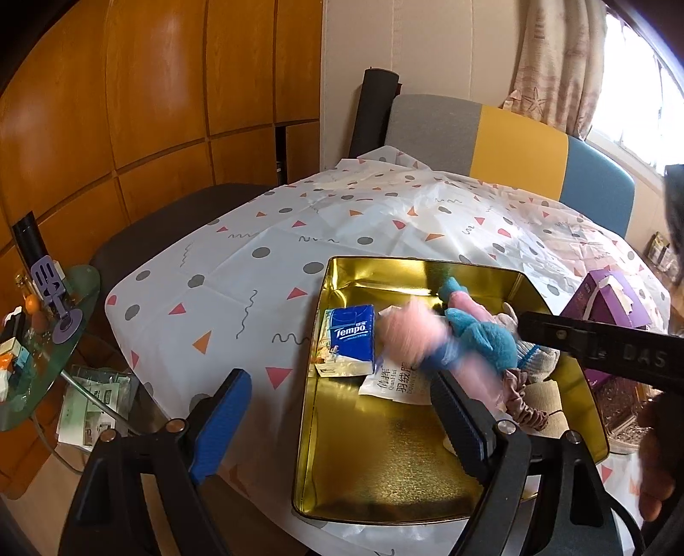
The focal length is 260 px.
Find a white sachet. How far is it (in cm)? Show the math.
Position in the image: (395, 379)
Endpoints: (393, 401), (400, 366)
Span in pixels = √((400 - 393)² + (401 - 366)²) = 36 px
True span ≈ 3.2 cm
Distance from the camera = focal length × true span / span in pixels = 260 × 3.2 / 36 = 23.1 cm
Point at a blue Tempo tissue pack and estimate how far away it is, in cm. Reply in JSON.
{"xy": [352, 338], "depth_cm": 24.6}
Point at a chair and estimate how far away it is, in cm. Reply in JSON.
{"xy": [513, 146], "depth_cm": 69.5}
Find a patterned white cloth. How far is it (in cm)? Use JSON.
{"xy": [264, 265], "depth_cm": 39.1}
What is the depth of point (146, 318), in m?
0.30
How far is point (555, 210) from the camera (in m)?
0.62
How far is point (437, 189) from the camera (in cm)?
56.6
